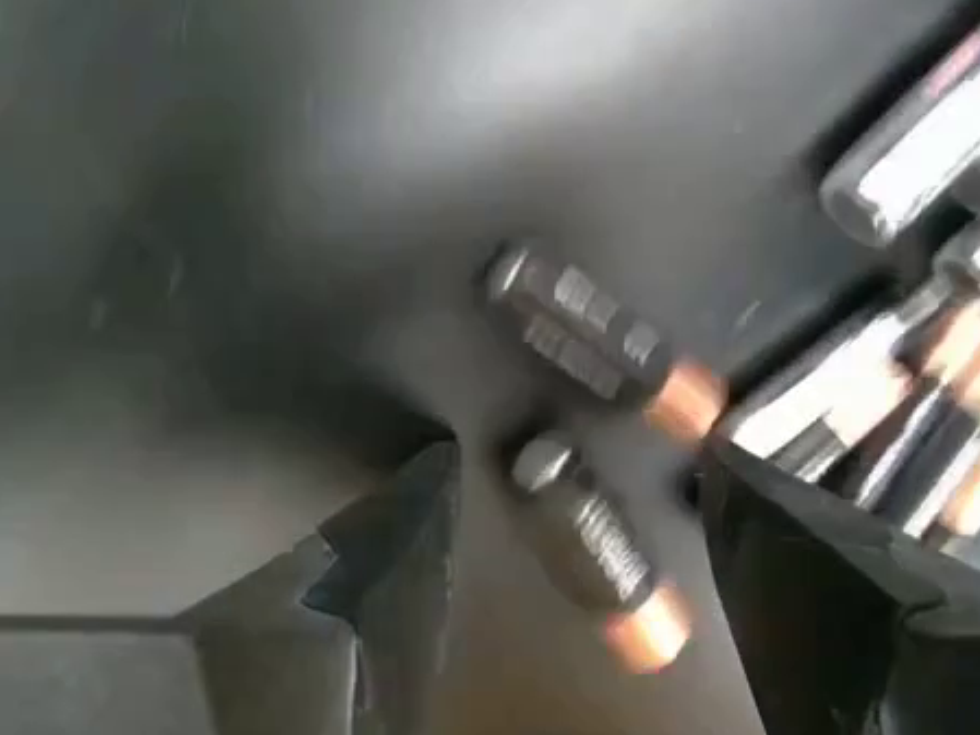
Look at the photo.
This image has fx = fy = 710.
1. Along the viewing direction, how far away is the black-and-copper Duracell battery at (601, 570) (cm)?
11.7 cm.
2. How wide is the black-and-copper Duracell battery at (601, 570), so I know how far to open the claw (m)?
0.017 m.
